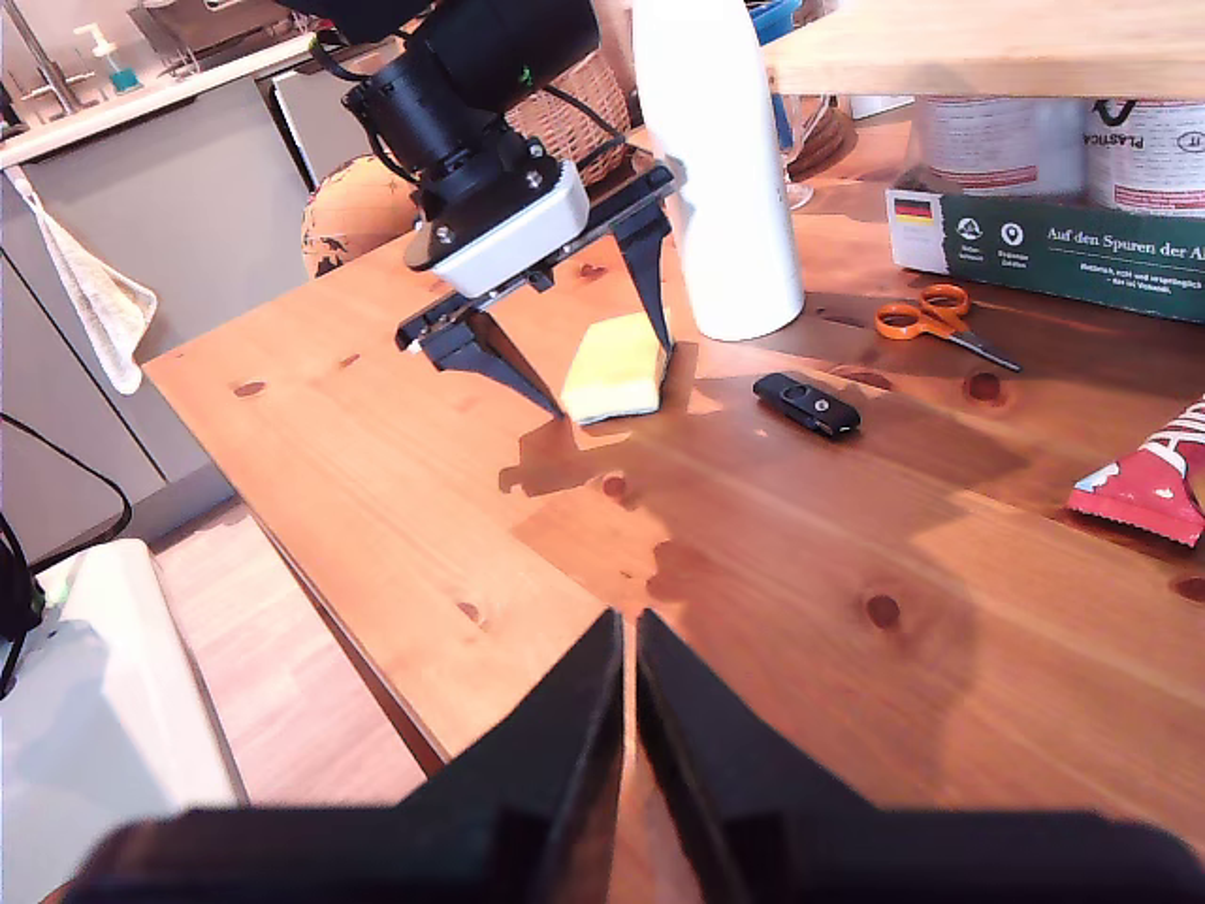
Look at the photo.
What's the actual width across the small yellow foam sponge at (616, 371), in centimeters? 6 centimeters.
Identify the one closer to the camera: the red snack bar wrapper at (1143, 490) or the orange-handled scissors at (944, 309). The red snack bar wrapper.
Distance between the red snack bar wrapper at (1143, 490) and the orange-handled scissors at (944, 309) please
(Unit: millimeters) 186 millimeters.
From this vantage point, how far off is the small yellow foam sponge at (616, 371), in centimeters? 49 centimeters.
